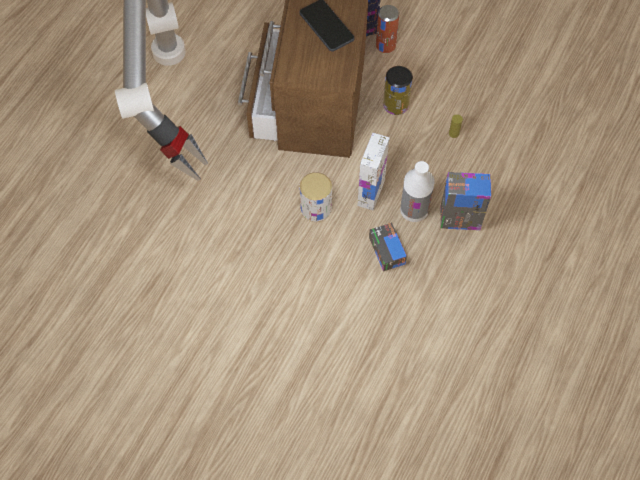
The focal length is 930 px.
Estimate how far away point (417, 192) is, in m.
2.095
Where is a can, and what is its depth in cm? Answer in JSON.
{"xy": [387, 28], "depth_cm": 235.3}
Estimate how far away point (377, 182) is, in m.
2.136
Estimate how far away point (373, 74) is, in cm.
241.4
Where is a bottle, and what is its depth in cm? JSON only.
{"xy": [417, 193], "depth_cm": 209.6}
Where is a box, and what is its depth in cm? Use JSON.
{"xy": [387, 247], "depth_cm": 213.7}
